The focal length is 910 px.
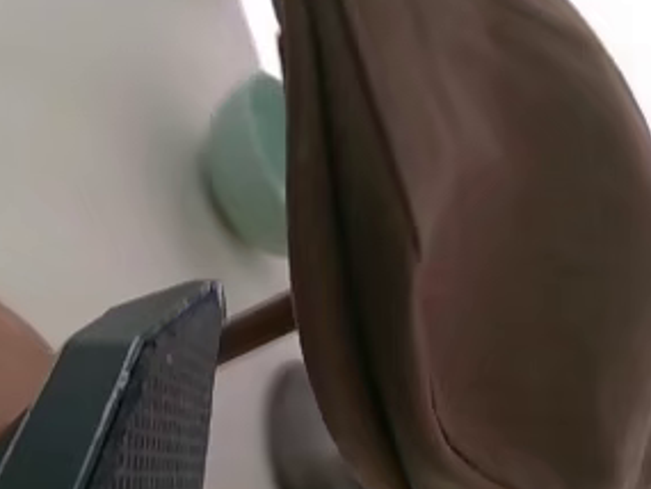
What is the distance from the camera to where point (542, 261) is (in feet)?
0.48

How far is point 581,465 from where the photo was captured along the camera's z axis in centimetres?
13.9

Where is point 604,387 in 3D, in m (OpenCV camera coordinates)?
(0.045, 0.023, 0.143)

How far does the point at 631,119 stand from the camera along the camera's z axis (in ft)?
0.52

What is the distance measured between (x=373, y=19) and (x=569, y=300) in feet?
0.18

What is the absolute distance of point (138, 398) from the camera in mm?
73

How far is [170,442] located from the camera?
0.08 meters

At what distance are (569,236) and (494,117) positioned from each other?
2.4 centimetres

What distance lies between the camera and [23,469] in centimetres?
6.5

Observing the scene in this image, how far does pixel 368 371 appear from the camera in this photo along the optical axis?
5.09 inches

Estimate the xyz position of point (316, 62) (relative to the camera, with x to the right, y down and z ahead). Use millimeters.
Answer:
(-1, -27, 132)

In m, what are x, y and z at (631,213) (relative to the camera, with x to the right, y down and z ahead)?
(0.052, -0.005, 0.153)

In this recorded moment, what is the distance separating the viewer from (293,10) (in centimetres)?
13.4

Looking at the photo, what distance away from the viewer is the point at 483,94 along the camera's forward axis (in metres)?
0.15
